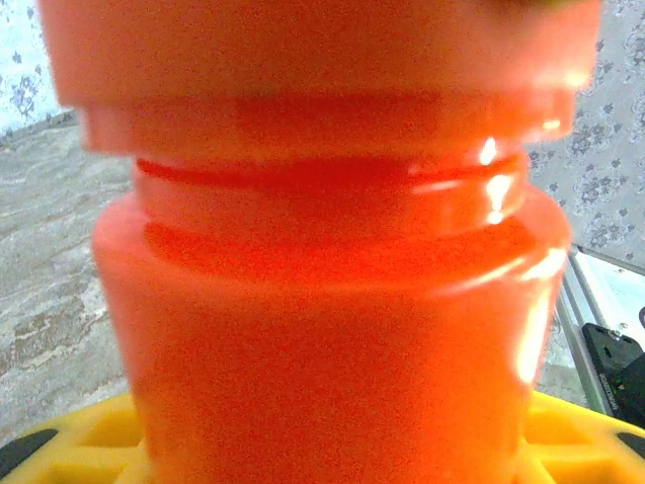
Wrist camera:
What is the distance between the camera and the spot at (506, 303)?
It's roughly 4.8 cm from the lens.
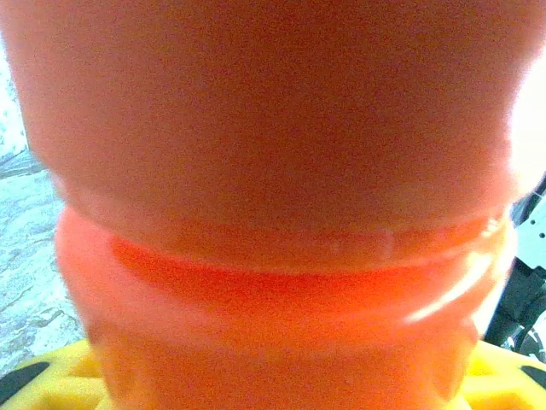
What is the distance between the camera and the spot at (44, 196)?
It's roughly 50.9 cm from the lens.
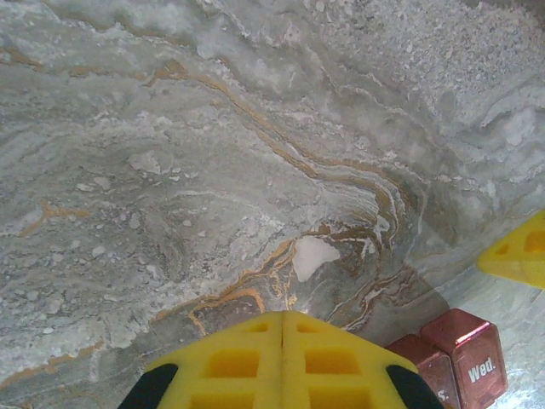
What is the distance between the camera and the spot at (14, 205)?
It's roughly 10.7 cm from the lens.
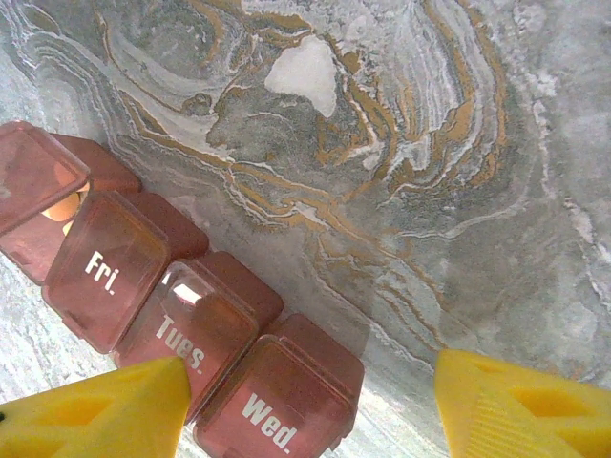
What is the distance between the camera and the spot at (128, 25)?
It's roughly 11.3 cm from the lens.
